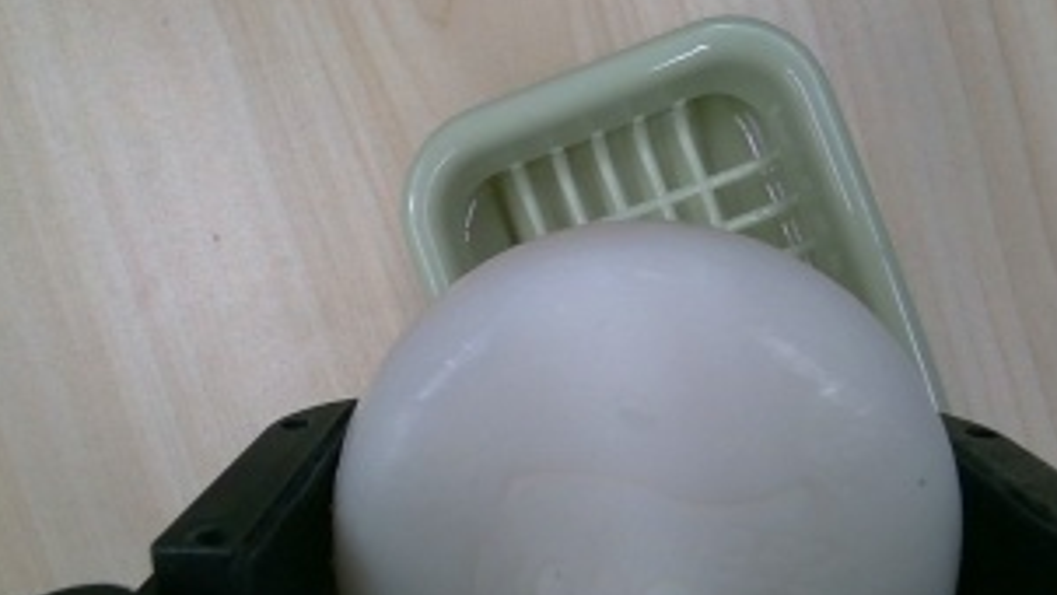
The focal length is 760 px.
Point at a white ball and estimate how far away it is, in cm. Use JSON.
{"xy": [649, 505], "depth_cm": 6.8}
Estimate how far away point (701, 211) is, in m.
0.152
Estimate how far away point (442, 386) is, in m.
0.069
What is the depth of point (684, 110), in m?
0.145
